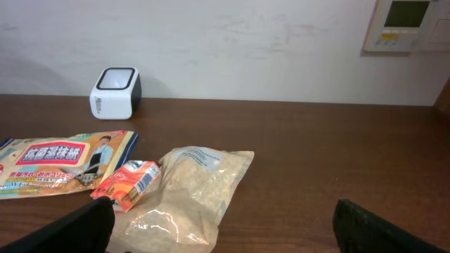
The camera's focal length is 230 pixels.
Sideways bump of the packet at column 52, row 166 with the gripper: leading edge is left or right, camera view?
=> Left
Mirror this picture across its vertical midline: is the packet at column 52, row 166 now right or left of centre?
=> Right
